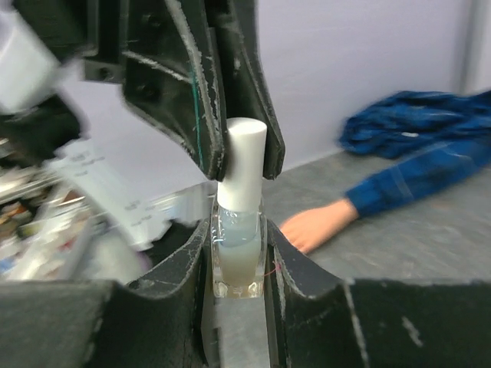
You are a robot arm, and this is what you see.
The small bottle, length end to end (cm)? Answer in a sentence. Answer: The true length of the small bottle, not its pixel size, is 6.8 centimetres.
How long is the white cap at (239,192), measured along its longest visible side (cm)? Answer in a sentence. Answer: Measured along its longest side, the white cap at (239,192) is about 3.3 centimetres.
gripper aperture needed for the white cap at (239,192) (cm)? Answer in a sentence. Answer: The physical width of the white cap at (239,192) comes out to 1.2 centimetres.
How wide is the small bottle where the fingers would close on it (cm)? Answer in a sentence. Answer: Side to side, the width of the small bottle is about 1.8 centimetres.
Distance of the white cap at (239,192) from the lens (cm)? Answer in a sentence. Answer: Looking through the camera, the white cap at (239,192) is about 10.5 centimetres away.
Please compare the small bottle and the blue plaid sleeve and say which is nearer to the camera. Answer in a sentence. Answer: Comparing the small bottle and the blue plaid sleeve, the smaller distance from the camera belongs to the small bottle.
